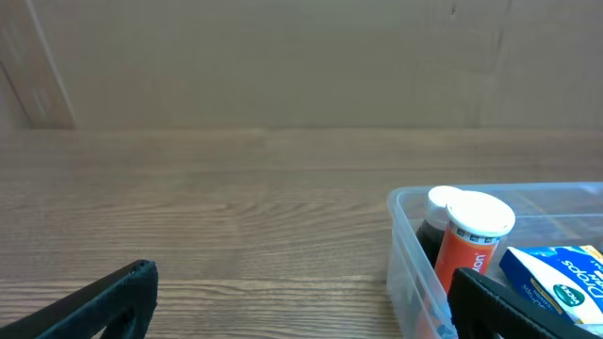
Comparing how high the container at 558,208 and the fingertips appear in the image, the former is higher.
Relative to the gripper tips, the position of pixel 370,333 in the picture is lower.
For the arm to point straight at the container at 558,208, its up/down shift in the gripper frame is 7.7 cm down.
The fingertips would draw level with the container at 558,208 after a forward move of 15.7 cm.
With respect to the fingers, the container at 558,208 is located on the right.
